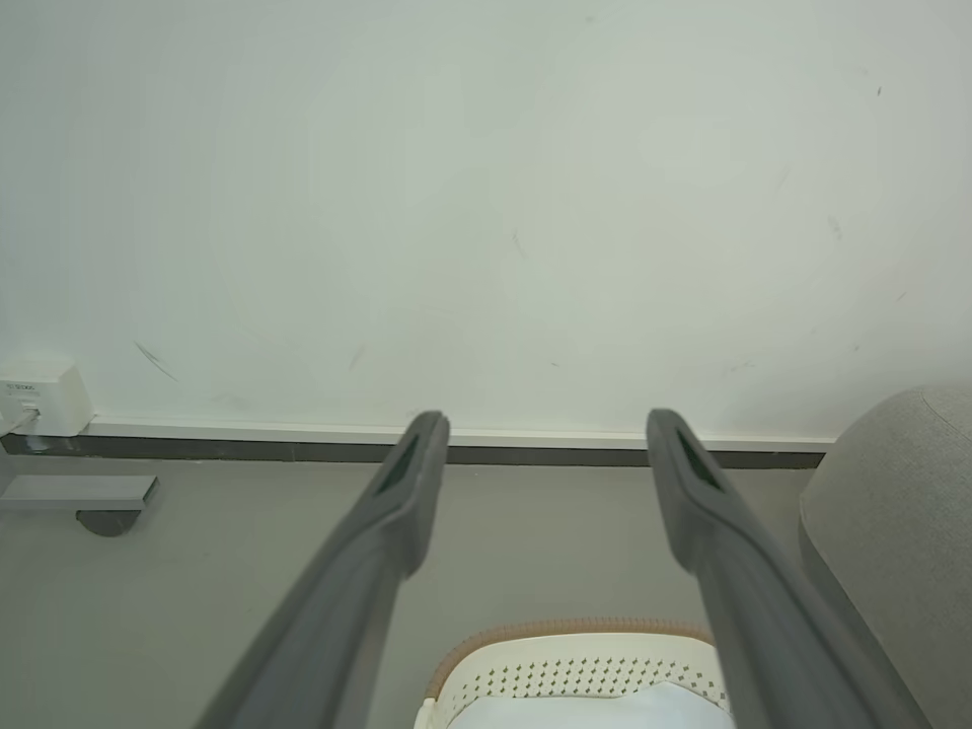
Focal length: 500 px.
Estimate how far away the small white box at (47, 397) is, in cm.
62.2
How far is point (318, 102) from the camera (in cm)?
51.4
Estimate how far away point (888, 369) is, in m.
0.814
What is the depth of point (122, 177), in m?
0.528
